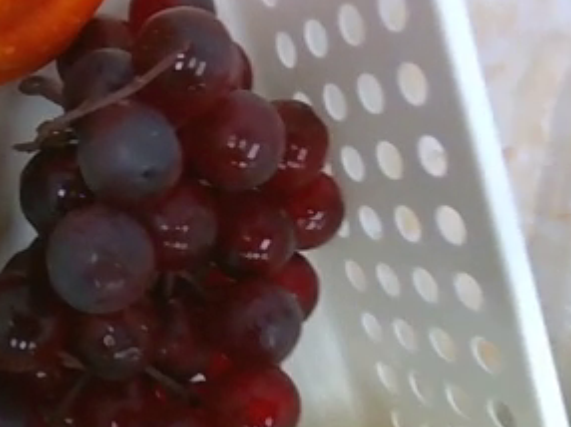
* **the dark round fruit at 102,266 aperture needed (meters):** 0.020
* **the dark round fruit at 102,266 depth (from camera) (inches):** 6.3
